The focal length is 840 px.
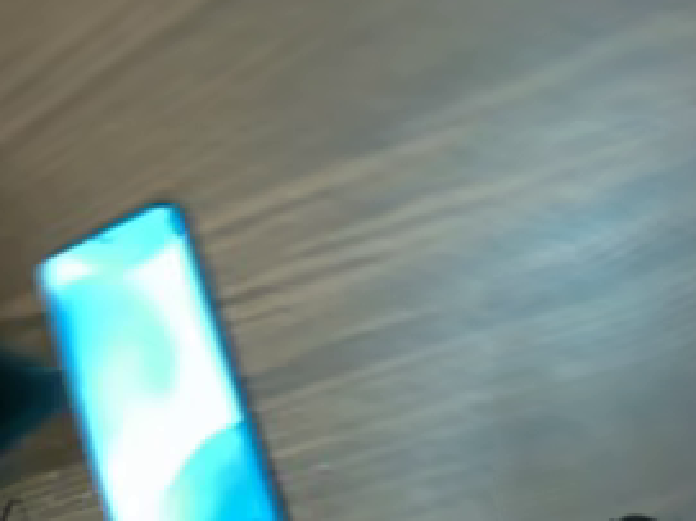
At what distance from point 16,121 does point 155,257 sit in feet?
0.355

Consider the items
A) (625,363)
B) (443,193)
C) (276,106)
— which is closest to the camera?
(625,363)

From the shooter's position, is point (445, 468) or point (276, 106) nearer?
point (445, 468)

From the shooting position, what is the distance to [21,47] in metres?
0.403

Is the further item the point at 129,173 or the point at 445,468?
the point at 129,173

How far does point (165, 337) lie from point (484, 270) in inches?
5.44

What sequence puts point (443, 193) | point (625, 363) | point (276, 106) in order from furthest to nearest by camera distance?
point (276, 106) → point (443, 193) → point (625, 363)

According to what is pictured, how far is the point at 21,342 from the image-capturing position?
0.383m

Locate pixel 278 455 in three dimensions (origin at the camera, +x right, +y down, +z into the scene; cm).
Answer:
(-2.9, 8.0, 34.2)

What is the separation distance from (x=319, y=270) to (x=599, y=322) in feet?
0.367

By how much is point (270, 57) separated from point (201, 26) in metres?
0.039

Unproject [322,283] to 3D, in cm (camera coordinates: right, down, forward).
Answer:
(-1.1, 0.9, 34.5)

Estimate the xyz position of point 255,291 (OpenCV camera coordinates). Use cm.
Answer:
(-3.9, 1.3, 35.2)

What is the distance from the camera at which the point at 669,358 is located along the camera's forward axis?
0.998ft

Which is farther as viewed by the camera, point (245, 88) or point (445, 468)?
point (245, 88)

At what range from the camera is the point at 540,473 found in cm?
31.2

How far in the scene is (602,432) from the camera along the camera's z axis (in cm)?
30.8

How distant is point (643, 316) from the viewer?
1.011 ft

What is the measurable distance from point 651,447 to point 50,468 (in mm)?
254

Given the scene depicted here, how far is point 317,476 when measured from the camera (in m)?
0.336

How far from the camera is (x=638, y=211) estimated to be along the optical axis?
1.026ft

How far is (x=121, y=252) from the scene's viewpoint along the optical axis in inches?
14.47

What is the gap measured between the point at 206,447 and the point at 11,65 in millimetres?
213
